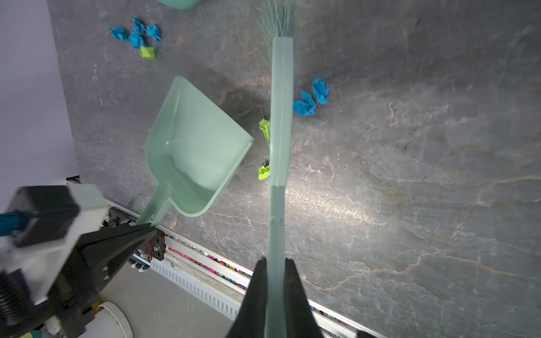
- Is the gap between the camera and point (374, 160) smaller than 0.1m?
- no
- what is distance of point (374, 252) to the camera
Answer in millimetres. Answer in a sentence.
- Point (374, 252) sits 244mm from the camera.
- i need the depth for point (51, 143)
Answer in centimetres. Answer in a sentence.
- Point (51, 143) sits 52.1cm from the camera.
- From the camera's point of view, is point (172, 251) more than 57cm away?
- no
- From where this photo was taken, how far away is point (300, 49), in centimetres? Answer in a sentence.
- Point (300, 49) appears at a camera distance of 23.1cm.
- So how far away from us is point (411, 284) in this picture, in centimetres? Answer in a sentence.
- From the lens, point (411, 284) is about 23.4cm away.
